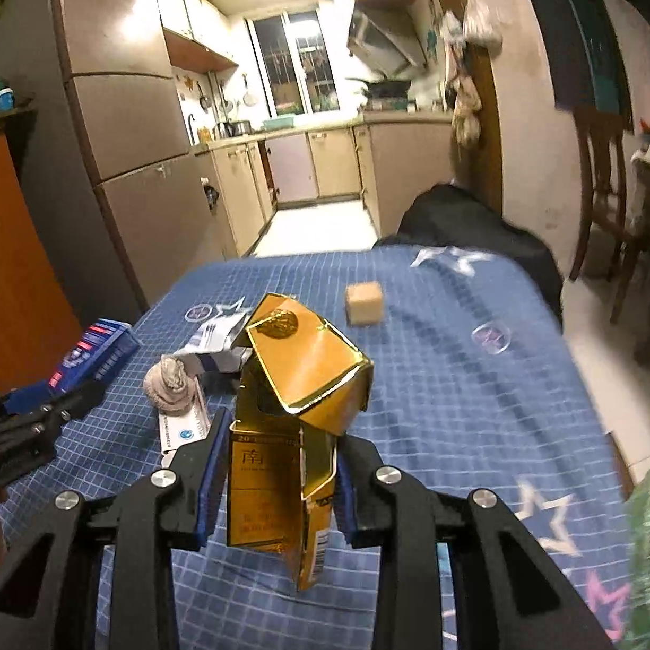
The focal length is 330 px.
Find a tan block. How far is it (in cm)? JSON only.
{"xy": [363, 300], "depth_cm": 34.7}
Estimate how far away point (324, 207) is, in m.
2.909
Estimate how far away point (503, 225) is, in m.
1.104
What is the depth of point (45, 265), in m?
0.809
